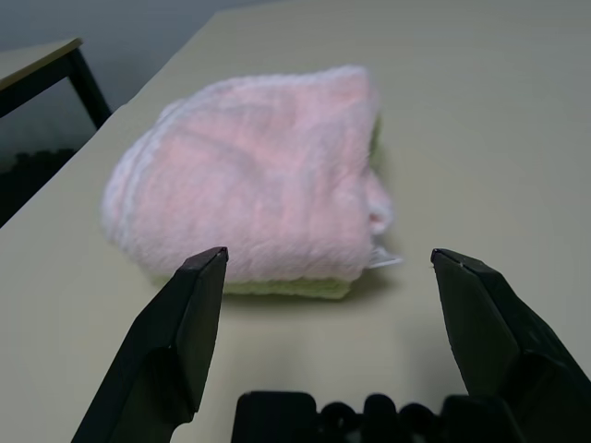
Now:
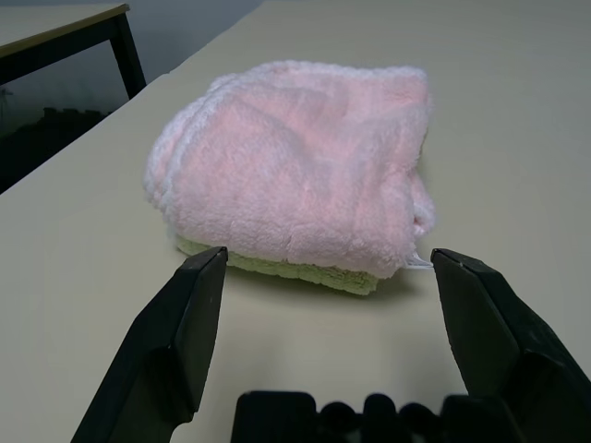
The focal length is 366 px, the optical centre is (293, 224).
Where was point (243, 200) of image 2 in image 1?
[199, 230]
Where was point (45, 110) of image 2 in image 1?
[17, 156]
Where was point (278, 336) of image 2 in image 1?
[261, 354]
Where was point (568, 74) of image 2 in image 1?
[515, 40]
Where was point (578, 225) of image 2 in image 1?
[540, 191]
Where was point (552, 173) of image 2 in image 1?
[510, 143]
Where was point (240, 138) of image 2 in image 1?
[187, 169]
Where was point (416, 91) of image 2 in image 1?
[359, 88]
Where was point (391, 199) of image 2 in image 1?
[343, 204]
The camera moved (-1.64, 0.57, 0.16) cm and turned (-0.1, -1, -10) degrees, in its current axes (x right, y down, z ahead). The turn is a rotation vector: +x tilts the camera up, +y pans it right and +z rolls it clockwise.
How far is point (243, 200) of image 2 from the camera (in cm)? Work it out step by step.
In image 1: (199, 230)
Lens distortion: small
Corrected for the turn = (199, 230) rotated by (0.1, 1, 10) degrees = (206, 214)
Parallax in x = 206 - 243 = -37 px
Pixels from centre = 206 - 293 = -87 px
Depth = (focal length · move right - pixels from centre · move ahead) / parallax = (366 · (-1.64) - (-87) · 0.16) / (-37) = (-600.24 - (-13.92)) / (-37) = -586.32 / (-37) = 15.8 cm
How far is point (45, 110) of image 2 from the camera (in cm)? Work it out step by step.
In image 1: (17, 156)
Lens distortion: small
Corrected for the turn = (17, 156) rotated by (0.1, 1, 10) degrees = (43, 110)
Parallax in x = 43 - 45 = -2 px, too small to triangulate
Depth ≈ 197.6 cm
